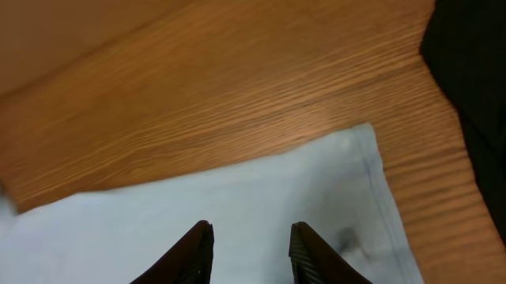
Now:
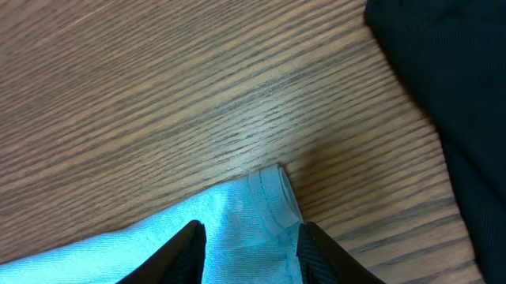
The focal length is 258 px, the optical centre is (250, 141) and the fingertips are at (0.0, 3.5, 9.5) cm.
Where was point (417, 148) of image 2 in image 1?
[445, 120]
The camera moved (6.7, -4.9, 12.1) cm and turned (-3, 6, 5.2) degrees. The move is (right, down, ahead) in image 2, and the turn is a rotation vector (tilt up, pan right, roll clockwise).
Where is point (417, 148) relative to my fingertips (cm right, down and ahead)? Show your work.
In image 1: (445, 120)
Lens distortion: small
With the camera's turn undone = (445, 120) rotated by (3, -6, -5.2) degrees = (404, 93)
Disparity in y = 93 - 148 = -55 px
Pixels from centre = 93 - 141 = -48 px
Depth = (focal length × move down - pixels from centre × move ahead) / disparity = (258 × (-4.9) - (-48) × 12.1) / (-55) = (-1264.2 - (-580.8)) / (-55) = -683.4 / (-55) = 12.4 cm
Right of the camera ≈ 8.2 cm
Down from the camera ≈ 0.4 cm
From the fingertips = (right, down, depth) - fingertips = (8.2, 0.4, 12.4) - (0.0, 3.5, 9.5) = (8.2, -3.1, 2.9) cm
Between the fingers? no
